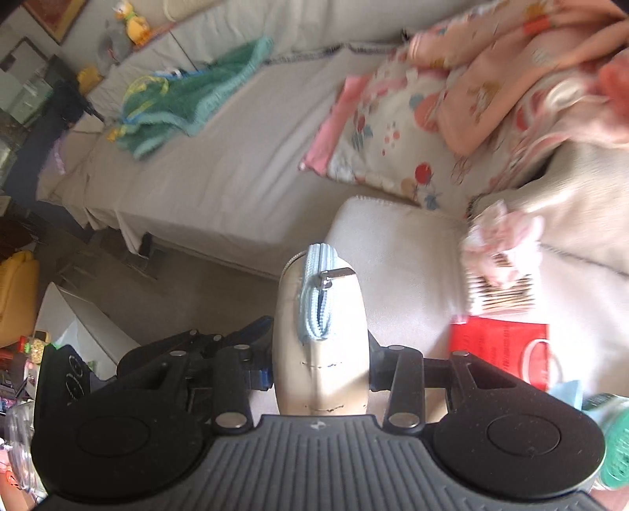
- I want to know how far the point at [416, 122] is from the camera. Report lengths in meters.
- 0.337 m
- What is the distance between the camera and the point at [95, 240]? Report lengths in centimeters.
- 150.2 cm
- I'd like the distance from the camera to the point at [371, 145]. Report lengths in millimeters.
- 389 mm
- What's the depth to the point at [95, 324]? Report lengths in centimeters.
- 77.5 cm
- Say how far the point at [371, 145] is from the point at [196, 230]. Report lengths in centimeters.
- 39.7 cm
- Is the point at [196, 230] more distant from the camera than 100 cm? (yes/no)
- No
